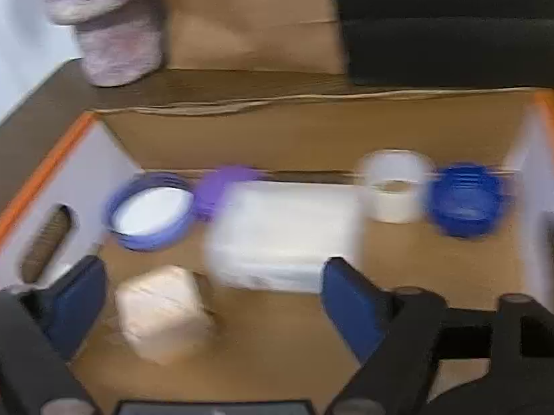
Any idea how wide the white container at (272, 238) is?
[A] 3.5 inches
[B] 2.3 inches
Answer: A
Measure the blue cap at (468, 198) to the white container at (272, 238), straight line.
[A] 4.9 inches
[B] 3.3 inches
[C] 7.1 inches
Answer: A
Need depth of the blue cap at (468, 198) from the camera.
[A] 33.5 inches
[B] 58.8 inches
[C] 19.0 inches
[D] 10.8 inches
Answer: D
